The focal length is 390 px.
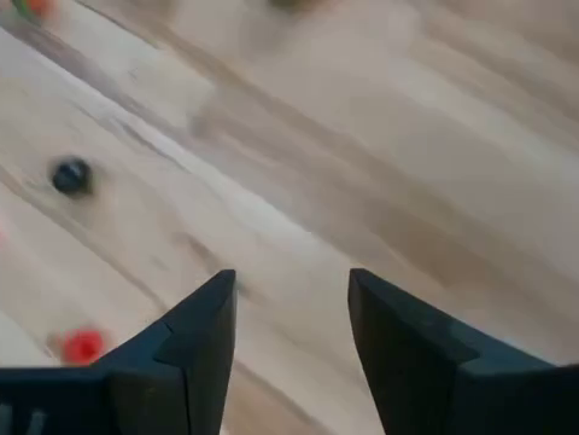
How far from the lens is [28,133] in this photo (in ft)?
0.901

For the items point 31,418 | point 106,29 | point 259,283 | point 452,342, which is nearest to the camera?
point 31,418

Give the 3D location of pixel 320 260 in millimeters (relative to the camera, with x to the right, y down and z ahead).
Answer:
(17, 24, 222)

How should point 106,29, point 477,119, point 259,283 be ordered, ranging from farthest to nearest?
1. point 106,29
2. point 259,283
3. point 477,119

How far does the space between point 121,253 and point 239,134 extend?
0.113 metres

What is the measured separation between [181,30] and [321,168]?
12.7 cm

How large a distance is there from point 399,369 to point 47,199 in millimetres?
279

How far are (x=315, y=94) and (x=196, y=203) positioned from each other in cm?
9.6

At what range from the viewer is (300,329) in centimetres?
22.5

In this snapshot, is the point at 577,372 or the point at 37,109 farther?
the point at 37,109

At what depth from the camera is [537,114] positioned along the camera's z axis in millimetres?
197

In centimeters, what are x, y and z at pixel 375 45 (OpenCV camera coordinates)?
(4.6, -9.3, 21.5)

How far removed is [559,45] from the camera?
19.4cm

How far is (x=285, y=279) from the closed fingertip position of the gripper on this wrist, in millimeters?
119

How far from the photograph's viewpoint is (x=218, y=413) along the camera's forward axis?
0.271 ft

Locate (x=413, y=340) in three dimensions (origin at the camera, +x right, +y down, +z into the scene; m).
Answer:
(0.022, 0.022, 0.071)

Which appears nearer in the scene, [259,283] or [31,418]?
[31,418]

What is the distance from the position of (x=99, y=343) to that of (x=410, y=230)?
0.215 meters

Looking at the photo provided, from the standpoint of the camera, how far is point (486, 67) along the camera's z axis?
20.2cm

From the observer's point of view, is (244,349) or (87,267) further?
(87,267)

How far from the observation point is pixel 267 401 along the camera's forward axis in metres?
0.230

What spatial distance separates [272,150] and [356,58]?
6.8cm

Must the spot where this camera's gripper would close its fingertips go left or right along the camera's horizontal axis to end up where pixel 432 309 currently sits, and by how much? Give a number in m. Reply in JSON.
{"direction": "right", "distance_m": 0.026}

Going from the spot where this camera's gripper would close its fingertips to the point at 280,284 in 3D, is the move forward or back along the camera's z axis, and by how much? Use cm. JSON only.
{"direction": "forward", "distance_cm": 11.8}

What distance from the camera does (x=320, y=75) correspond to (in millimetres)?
222

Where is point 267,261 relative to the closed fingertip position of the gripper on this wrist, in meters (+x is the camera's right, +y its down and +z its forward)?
(-0.016, 0.007, 0.120)

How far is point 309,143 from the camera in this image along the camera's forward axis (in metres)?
0.224
